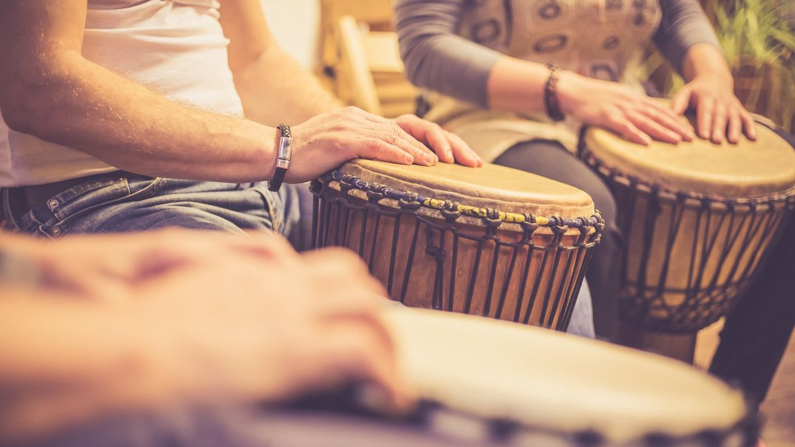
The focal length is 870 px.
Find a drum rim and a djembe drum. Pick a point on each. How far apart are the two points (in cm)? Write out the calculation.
Drum rim: pixel (460, 208), depth ≈ 83.3 cm
Djembe drum: pixel (462, 236), depth ≈ 84.3 cm
Gap across the image ≈ 2.7 cm
Depth gap = 84.3 - 83.3 = 1.0 cm
Straight-line distance = √(gap across the image² + depth gap²) = √(2.7² + 1.0²) = 2.9 cm
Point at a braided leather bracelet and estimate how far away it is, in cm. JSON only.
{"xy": [281, 157], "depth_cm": 87.2}
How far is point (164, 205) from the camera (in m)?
0.868
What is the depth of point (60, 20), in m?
0.772
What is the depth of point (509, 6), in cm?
118.4
